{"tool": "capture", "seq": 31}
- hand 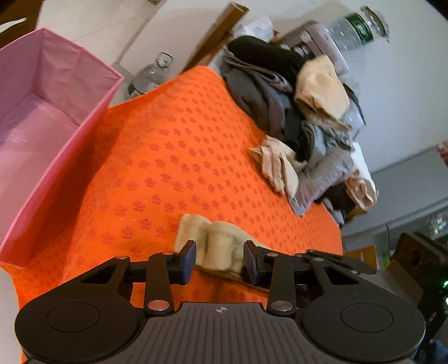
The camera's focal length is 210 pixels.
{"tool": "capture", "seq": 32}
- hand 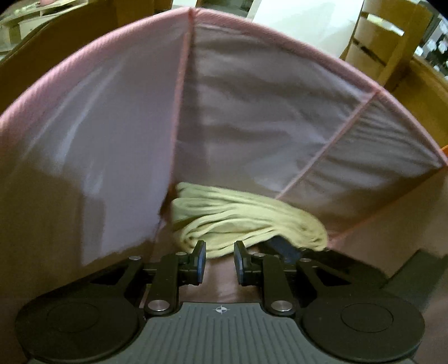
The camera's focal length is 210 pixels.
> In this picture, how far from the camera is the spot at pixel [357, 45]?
39.1 cm.
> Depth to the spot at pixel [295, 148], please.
17.6 cm.
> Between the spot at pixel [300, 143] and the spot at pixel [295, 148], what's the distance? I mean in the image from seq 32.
0.7 cm.
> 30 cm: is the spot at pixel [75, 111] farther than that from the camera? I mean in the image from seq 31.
Yes.
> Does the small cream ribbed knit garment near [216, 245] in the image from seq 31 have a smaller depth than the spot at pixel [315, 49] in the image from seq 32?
No.
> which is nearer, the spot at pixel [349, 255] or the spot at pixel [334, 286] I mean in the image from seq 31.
The spot at pixel [334, 286].
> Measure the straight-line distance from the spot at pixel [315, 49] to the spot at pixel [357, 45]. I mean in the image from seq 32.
55.3 cm.
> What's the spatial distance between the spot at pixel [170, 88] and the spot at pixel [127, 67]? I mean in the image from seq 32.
5.4 cm.
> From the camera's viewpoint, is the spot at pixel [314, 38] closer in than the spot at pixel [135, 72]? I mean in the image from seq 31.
Yes.
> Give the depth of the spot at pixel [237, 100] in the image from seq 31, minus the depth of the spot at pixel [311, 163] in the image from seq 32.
23.1 cm.
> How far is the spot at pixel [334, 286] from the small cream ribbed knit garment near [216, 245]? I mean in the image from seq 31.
12.9 cm.
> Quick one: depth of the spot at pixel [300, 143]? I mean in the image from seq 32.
17.1 cm.
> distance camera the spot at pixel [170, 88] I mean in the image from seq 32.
12.8 cm.
